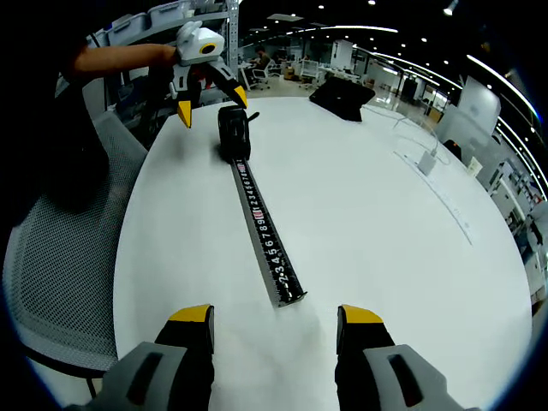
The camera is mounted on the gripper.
**Which of the two, the case seen at x=233, y=128 or the spot at x=205, y=97, is further from the camera?**
spot at x=205, y=97

**Give the depth of the blade seen at x=265, y=236 relative to the camera. [centimetres] Number only.**
18.8

**need distance the case seen at x=233, y=128 to the blade seen at x=265, y=236
[centimetres] Number only.**
17.5

**How far off is the spot at x=347, y=309 from whoever took this picture (centimetres)? Number only.**
9.2

**Can you tell how far the spot at x=267, y=278 is from the camera (centimetres)? Number only.**
17.1

**the camera and the spot at x=231, y=260 less than 8 cm apart?**
No.

